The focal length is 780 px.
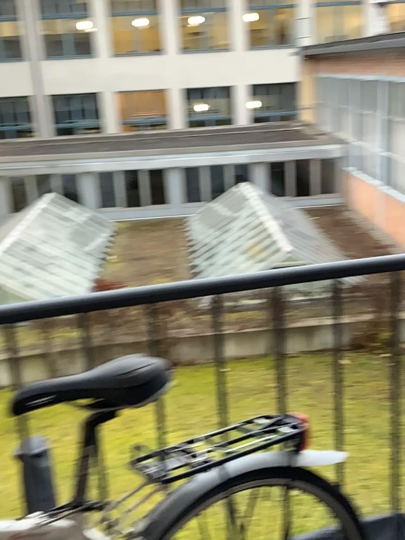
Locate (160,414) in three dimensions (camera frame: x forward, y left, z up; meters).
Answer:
(1.46, 0.08, -0.27)

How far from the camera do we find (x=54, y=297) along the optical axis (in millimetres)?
1382

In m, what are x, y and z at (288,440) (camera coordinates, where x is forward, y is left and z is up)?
(1.52, -0.17, -0.34)

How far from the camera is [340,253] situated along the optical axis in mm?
1690

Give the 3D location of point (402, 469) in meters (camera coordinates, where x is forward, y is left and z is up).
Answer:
(1.66, -0.44, -0.43)

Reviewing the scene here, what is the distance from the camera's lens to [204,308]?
4.90ft

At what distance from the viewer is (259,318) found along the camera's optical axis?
5.02 feet

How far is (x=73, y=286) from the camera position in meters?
1.41

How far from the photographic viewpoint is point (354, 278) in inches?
61.5

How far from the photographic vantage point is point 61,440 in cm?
129

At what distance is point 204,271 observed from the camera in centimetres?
151

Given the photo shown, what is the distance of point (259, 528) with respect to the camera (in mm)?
1595
